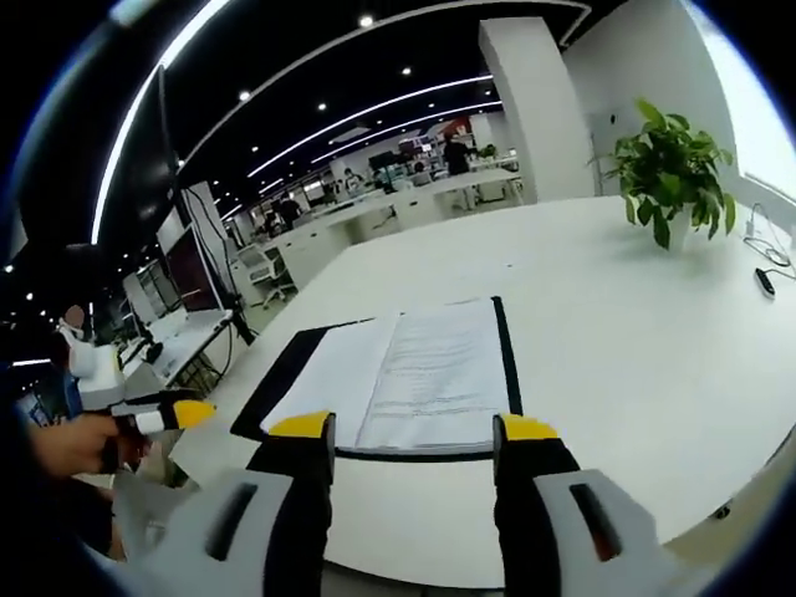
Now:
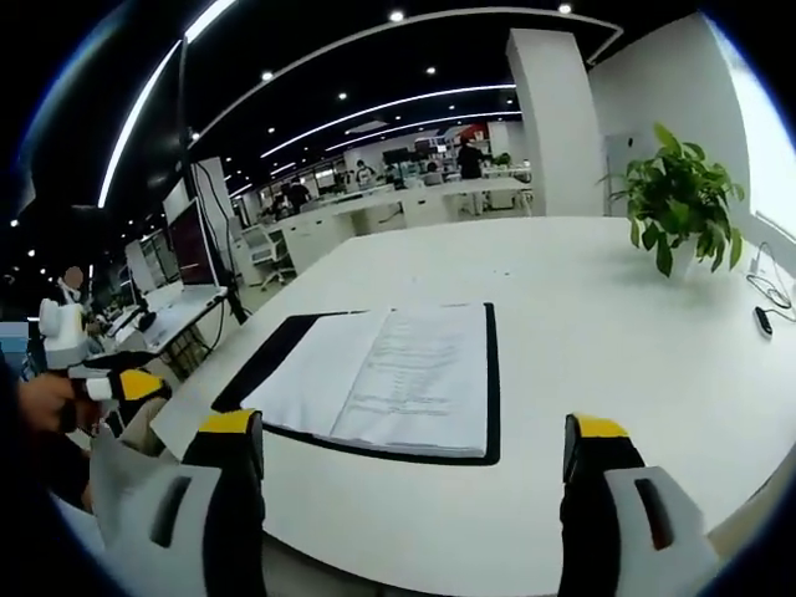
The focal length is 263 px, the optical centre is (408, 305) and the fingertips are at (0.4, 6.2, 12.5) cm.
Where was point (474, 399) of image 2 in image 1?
[494, 392]
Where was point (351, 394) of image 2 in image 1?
[372, 402]
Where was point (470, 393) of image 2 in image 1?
[490, 387]
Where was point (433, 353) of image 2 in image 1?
[448, 352]
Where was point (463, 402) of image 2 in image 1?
[484, 396]
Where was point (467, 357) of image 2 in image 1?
[481, 352]
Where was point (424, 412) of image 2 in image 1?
[447, 411]
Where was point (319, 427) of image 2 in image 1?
[343, 439]
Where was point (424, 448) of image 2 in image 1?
[452, 447]
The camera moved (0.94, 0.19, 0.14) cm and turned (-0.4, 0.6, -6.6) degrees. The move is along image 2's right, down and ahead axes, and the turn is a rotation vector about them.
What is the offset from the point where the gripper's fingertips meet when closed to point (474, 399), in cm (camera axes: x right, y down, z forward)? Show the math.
In image 1: (494, 392)
Lens distortion: small
Corrected for the turn = (494, 392) rotated by (0.4, -0.6, 6.6) degrees = (480, 399)
Disparity in x = 480 - 474 = 6 px, too small to triangulate
Depth: about 29.1 cm
Right of the camera: about 7.9 cm
Down from the camera: about 11.2 cm
From the fingertips = (right, down, depth) - fingertips = (7.9, 11.2, 29.1) - (0.4, 6.2, 12.5) = (7.5, 5.0, 16.6) cm
Between the fingers? no
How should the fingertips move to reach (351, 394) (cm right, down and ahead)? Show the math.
In image 1: (372, 402)
Lens distortion: small
Corrected for the turn = (372, 402) rotated by (0.4, -0.6, 6.6) degrees = (358, 395)
Disparity in x = 358 - 351 = 7 px, too small to triangulate
Depth: about 34.2 cm
Right of the camera: about -7.9 cm
Down from the camera: about 12.3 cm
From the fingertips = (right, down, depth) - fingertips = (-7.9, 12.3, 34.2) - (0.4, 6.2, 12.5) = (-8.3, 6.1, 21.7) cm
Between the fingers? no
